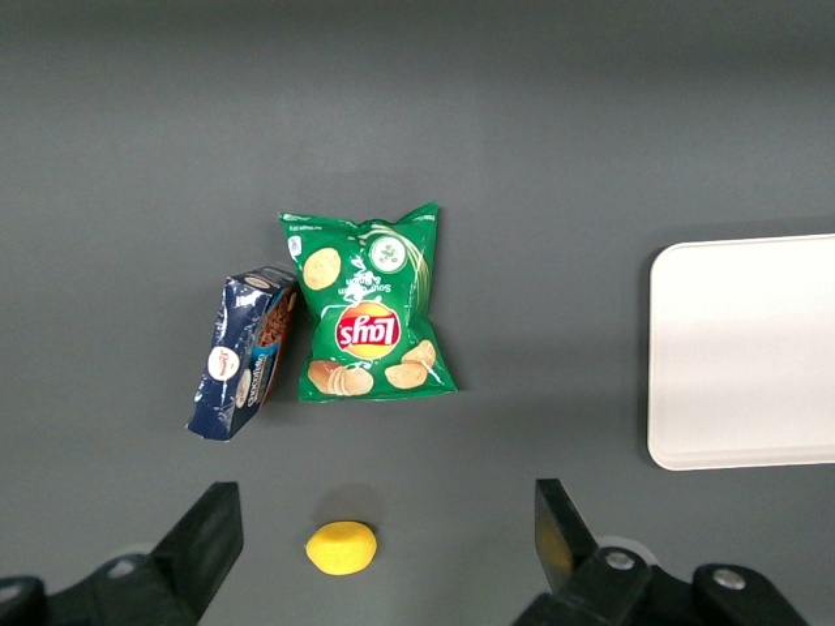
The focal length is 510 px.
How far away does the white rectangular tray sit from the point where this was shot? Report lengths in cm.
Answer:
55.0
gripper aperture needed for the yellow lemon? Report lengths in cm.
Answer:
6.6
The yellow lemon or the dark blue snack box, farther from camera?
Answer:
yellow lemon
